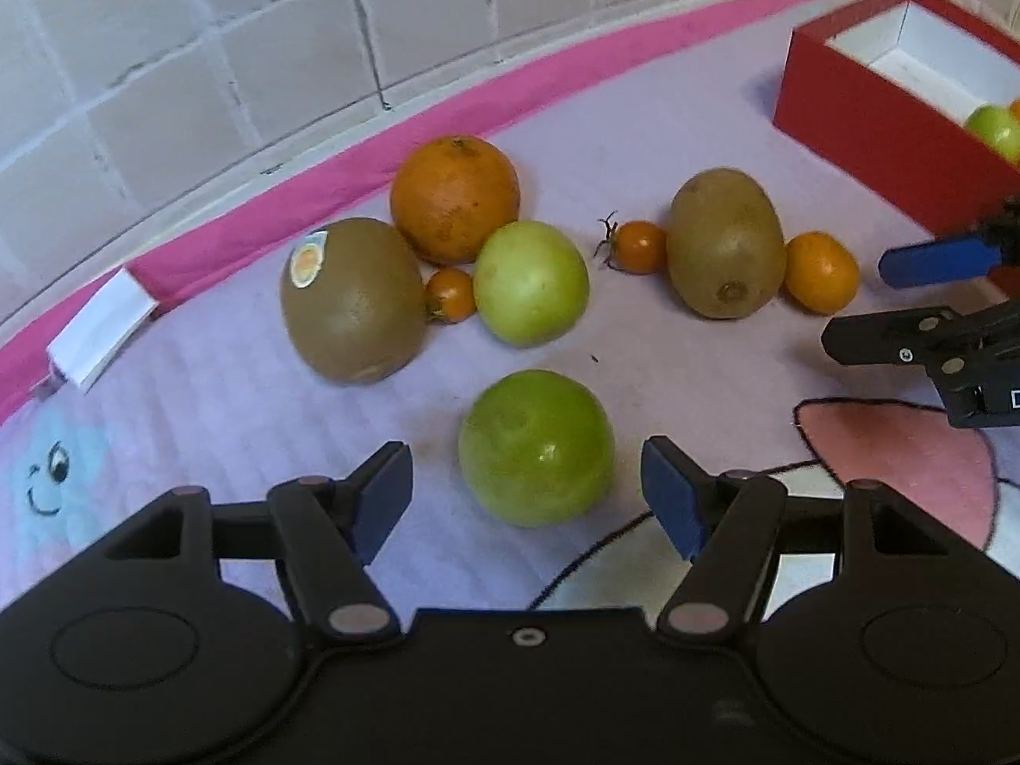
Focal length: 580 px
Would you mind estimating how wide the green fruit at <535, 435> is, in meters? 0.049 m
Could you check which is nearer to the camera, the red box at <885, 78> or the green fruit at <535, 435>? The green fruit is the nearer one.
